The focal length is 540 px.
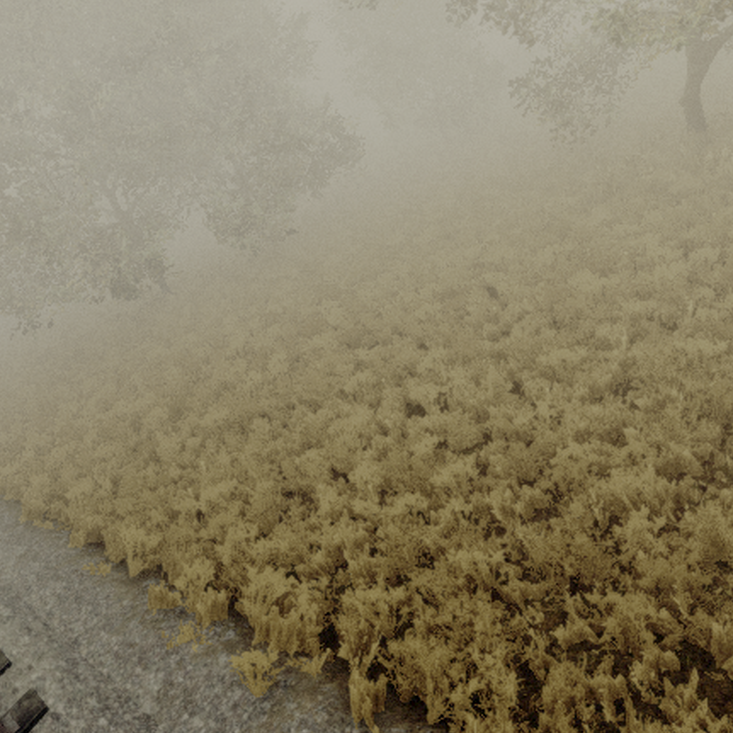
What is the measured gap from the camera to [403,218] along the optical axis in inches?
855

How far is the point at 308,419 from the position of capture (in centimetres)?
943

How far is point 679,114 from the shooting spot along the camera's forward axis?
19073 millimetres

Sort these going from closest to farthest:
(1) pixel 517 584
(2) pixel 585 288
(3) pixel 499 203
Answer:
(1) pixel 517 584
(2) pixel 585 288
(3) pixel 499 203

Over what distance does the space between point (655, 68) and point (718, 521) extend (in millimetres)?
31068

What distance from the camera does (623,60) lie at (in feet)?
59.1

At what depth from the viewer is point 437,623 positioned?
5.25m

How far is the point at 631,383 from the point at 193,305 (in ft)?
61.5

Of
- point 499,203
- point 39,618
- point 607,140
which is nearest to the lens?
point 39,618

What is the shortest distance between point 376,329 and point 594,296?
4.32m

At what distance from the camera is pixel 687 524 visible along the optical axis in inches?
214

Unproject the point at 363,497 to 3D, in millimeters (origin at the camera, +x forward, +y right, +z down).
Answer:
(7807, -89, 1846)

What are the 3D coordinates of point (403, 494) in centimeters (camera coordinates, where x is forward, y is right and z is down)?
(719, 44, 164)

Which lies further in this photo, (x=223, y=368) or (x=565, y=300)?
(x=223, y=368)

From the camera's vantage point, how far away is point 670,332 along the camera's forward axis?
8.58 metres

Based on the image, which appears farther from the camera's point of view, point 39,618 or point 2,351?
point 2,351

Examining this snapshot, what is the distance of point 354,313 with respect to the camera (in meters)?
13.6

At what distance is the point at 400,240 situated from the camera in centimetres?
1809

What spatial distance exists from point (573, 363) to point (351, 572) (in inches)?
171

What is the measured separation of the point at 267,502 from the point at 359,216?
18.2 meters

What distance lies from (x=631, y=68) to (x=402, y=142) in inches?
706

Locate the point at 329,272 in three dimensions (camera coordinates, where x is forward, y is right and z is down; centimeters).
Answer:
(1748, -128, -303)

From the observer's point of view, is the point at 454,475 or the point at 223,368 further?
the point at 223,368
